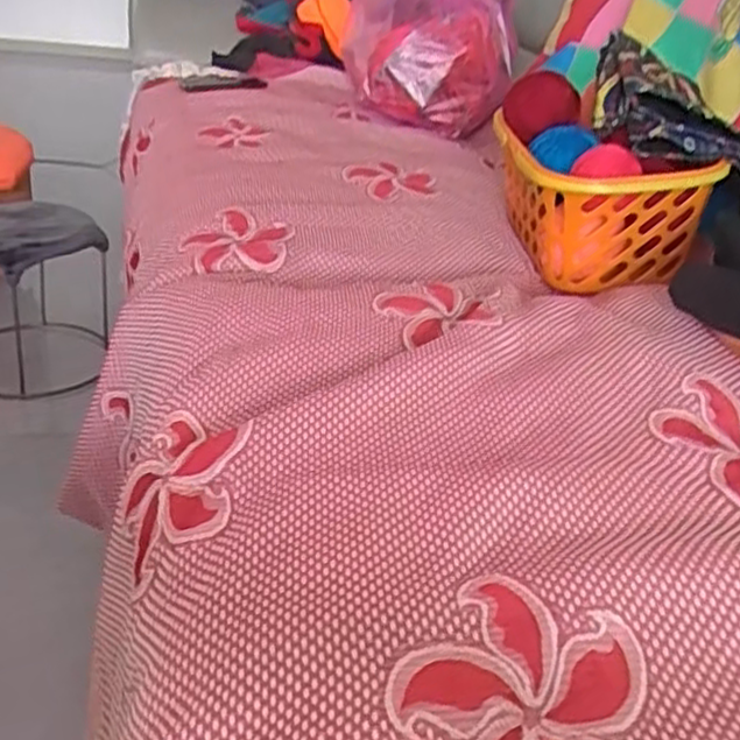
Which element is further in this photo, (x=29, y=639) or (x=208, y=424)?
(x=29, y=639)

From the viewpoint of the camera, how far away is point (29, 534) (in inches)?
47.55

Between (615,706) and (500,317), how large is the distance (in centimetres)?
39.1

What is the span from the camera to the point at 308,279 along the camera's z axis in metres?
0.860

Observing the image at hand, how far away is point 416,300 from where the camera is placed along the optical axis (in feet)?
2.522

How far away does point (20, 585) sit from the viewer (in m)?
1.174

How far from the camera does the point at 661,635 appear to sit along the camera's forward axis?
43.3 centimetres

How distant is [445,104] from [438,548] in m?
1.165

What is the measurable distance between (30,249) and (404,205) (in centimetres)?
67.5

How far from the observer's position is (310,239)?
960 mm

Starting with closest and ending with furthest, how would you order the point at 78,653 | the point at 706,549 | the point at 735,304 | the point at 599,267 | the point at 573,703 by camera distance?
the point at 573,703 → the point at 706,549 → the point at 735,304 → the point at 599,267 → the point at 78,653

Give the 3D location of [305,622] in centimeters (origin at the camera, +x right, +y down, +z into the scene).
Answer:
(-3.4, 13.3, 43.7)

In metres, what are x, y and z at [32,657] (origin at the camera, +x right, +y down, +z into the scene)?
(-0.430, 0.367, 1.049)

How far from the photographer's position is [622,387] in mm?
657

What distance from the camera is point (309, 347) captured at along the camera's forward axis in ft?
2.337

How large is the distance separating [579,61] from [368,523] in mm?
1310

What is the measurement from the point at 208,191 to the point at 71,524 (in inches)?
20.62

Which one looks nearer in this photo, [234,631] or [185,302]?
[234,631]

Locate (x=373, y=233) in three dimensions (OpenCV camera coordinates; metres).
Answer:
(0.004, -0.163, 1.004)

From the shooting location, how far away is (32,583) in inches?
46.13

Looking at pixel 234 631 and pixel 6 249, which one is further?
pixel 6 249

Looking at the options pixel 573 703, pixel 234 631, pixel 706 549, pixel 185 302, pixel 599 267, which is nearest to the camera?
pixel 573 703

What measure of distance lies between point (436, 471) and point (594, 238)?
0.476 m
